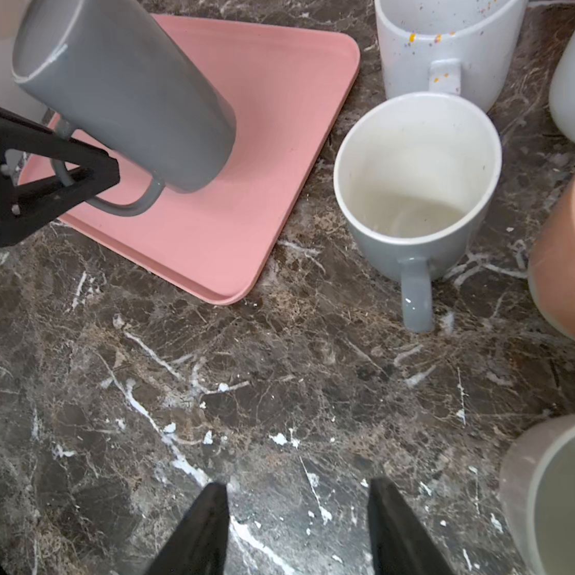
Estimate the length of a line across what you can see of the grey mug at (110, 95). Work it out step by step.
Physical span ≈ 9.0 cm
Opposite edges: (56, 129), (182, 52)
Apparent span = sqrt((182 - 56)^2 + (129 - 52)^2) = 148 px
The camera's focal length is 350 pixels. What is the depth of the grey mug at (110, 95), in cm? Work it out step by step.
Depth = focal length * physical span / apparent span = 350 * 9.0 / 148 = 21.3 cm
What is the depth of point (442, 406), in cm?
23.4
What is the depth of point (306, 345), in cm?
27.6
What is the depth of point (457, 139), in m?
0.19
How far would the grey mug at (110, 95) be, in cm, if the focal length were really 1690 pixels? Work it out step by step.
Depth = focal length * physical span / apparent span = 1690 * 9.0 / 148 = 102.8 cm
